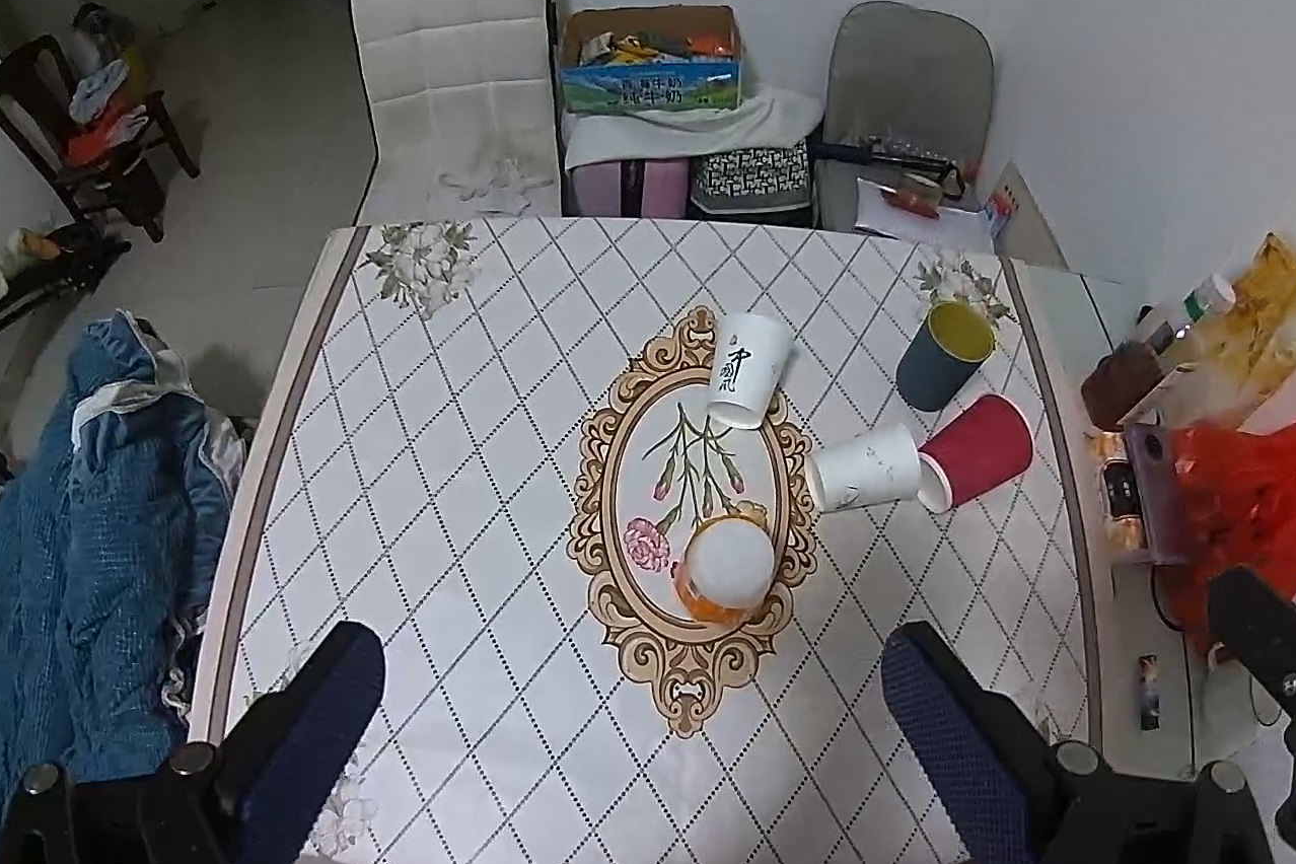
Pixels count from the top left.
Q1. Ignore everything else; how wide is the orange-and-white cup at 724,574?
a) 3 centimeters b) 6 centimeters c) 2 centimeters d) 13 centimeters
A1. b)

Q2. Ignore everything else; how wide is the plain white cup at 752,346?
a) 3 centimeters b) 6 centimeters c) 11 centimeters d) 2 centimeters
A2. b)

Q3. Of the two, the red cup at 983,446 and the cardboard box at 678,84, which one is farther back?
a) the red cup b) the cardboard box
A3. b)

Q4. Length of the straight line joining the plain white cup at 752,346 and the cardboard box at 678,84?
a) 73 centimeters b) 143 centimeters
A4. a)

